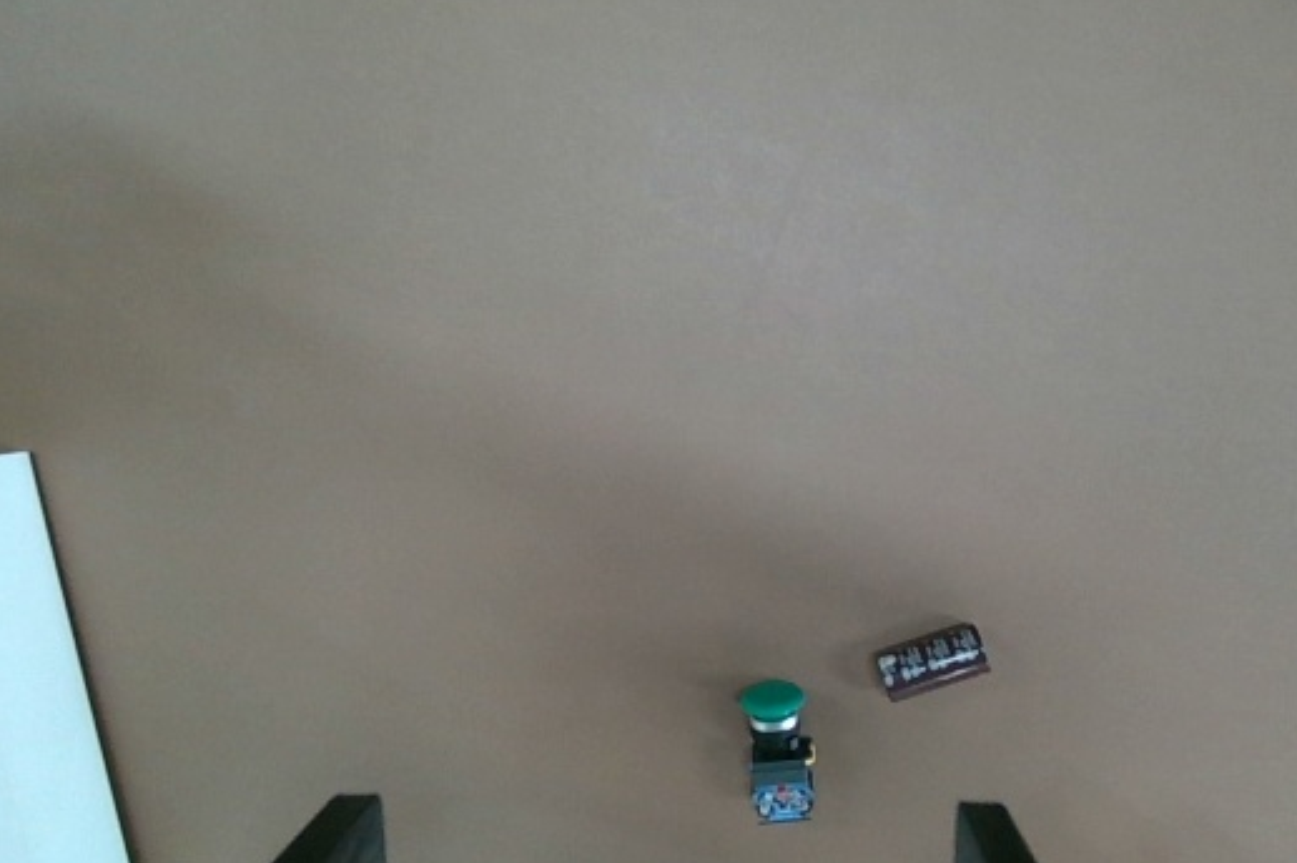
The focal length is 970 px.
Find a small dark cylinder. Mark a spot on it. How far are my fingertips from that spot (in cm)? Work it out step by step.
Where the fingertips would meet: pixel (680, 826), depth: about 16.4 cm
Small dark cylinder: pixel (934, 661), depth: about 56.2 cm
Ahead = object depth - fingertip depth = 56.2 - 16.4 = 39.8 cm
Right of the fingertips: about 12.1 cm
Down from the fingertips: about 4.9 cm
Straight-line distance = sqrt(ahead^2 + right^2 + down^2) = sqrt(39.8^2 + 12.1^2 + 4.9^2) = 41.9 cm
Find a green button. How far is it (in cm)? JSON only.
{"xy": [778, 753], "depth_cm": 57.7}
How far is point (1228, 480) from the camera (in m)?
0.564
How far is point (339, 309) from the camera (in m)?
0.567
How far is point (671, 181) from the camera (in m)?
0.550
